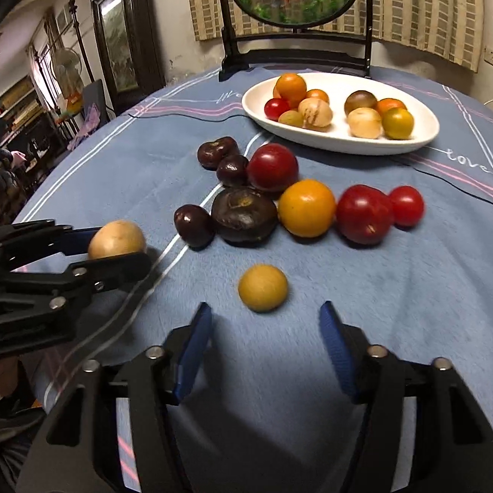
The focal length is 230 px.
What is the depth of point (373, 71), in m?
0.437
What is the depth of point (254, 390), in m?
0.102
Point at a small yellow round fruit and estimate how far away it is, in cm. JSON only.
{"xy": [262, 286], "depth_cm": 11.7}
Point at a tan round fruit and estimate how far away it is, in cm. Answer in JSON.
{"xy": [121, 237], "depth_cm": 12.2}
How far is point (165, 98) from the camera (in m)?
0.384
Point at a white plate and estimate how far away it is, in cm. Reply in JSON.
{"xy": [336, 139], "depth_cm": 17.6}
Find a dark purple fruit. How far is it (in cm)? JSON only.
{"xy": [193, 221], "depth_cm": 14.8}
